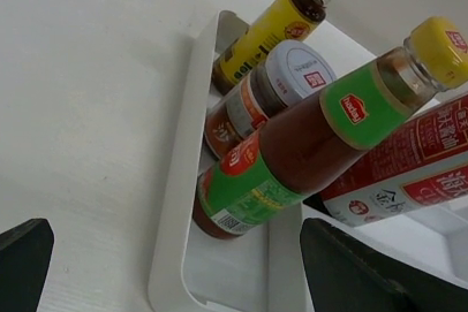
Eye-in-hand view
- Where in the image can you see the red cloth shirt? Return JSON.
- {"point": null}
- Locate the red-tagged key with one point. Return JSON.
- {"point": null}
